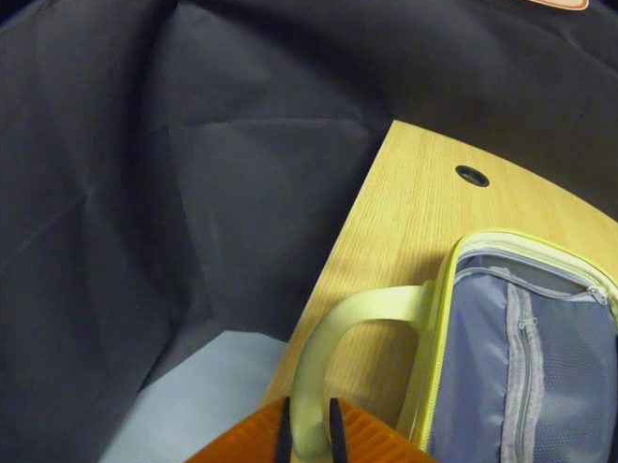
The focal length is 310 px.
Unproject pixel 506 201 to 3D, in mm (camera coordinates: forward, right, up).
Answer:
(324, 250, 54)

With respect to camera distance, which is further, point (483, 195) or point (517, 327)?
point (483, 195)

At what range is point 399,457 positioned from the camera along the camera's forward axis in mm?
72

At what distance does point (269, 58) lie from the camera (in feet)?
1.333

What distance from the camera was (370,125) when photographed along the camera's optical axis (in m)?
0.488

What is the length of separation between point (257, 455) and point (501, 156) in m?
0.569

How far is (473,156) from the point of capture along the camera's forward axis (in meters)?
0.417

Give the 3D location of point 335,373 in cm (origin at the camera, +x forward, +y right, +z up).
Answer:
(15.8, 1.6, -9.5)

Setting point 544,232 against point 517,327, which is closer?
point 517,327

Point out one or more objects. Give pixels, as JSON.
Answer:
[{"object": "pale yellow-green suitcase", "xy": [539, 373]}, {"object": "wooden table", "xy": [409, 215]}]

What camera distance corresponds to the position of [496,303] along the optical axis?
0.657 ft

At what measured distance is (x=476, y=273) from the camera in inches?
8.28

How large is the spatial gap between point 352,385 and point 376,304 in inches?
2.30

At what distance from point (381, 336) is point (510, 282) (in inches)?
5.23

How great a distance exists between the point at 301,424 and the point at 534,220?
36.8cm

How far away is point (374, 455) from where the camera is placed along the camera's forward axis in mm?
75

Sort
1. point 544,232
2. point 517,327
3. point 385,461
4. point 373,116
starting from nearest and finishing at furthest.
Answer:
point 385,461, point 517,327, point 544,232, point 373,116

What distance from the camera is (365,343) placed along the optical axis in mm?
173
